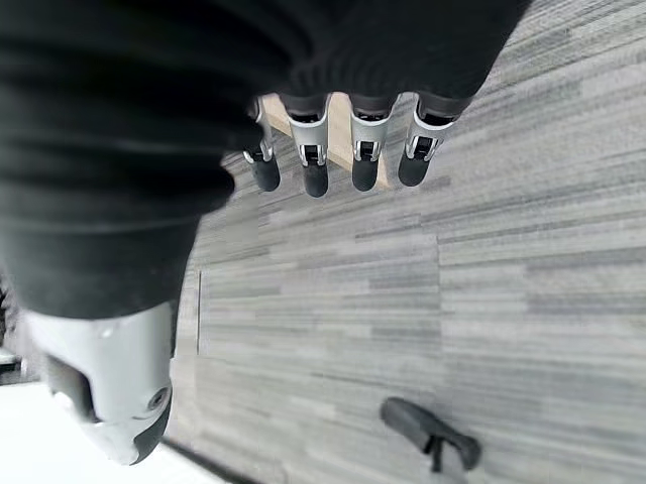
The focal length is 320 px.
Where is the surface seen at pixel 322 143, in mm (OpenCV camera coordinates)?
(7, -51, 143)

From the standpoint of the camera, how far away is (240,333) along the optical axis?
99.4 cm

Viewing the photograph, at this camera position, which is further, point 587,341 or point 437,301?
point 437,301

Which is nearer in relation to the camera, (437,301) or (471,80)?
(471,80)

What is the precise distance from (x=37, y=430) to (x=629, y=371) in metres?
1.924

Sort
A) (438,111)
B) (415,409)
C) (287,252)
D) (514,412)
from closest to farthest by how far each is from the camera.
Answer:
(438,111) → (514,412) → (415,409) → (287,252)

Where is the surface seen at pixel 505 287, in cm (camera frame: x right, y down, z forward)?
(34.1, 5.2, 55.2)

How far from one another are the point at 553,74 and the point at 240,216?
827 mm

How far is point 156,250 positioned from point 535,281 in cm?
61.4

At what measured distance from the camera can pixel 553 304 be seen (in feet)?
1.673

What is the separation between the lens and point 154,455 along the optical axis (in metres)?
1.104

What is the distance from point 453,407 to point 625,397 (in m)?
0.245

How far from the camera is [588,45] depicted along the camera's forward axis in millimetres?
496

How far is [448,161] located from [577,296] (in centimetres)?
31.5

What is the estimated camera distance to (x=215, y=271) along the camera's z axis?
3.641ft

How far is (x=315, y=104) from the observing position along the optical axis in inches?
4.20

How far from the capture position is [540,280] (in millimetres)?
522

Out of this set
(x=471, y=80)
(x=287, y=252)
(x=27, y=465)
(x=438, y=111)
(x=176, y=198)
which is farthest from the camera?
(x=27, y=465)

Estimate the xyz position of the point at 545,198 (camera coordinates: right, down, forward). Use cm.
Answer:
(39.0, -9.8, 52.4)

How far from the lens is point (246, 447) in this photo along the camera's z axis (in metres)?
0.938

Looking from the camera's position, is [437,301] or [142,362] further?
[437,301]

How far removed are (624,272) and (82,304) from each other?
64.0cm

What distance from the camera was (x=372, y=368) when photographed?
698 millimetres
